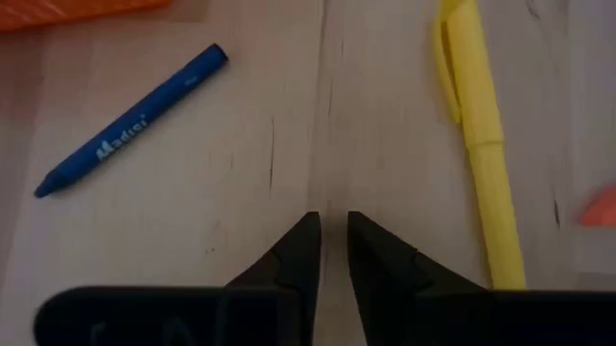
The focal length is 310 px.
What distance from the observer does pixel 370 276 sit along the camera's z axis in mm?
79

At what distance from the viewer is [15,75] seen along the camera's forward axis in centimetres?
12.2

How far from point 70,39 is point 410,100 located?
0.432ft

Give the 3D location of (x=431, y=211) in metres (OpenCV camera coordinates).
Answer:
(0.039, 0.012, 0.099)

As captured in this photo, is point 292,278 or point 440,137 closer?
point 292,278

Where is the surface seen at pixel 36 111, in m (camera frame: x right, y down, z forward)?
(-0.104, -0.023, 0.119)

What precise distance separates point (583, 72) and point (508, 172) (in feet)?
0.147

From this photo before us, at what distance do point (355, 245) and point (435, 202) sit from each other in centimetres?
3.0

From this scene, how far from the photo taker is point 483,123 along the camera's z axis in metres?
0.097

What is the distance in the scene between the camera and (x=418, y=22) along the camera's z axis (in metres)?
0.111

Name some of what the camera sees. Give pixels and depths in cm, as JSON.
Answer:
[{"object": "yellow pen", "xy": [482, 134], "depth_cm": 9.6}, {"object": "blue crayon", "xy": [133, 121], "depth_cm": 11.0}]

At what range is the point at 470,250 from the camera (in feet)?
0.318

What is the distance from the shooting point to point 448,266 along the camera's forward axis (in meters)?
0.098

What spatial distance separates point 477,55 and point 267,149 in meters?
0.077

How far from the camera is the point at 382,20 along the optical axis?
0.367ft

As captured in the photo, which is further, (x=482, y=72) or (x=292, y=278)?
(x=482, y=72)

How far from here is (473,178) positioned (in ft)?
0.326

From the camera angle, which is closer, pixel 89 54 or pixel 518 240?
pixel 518 240
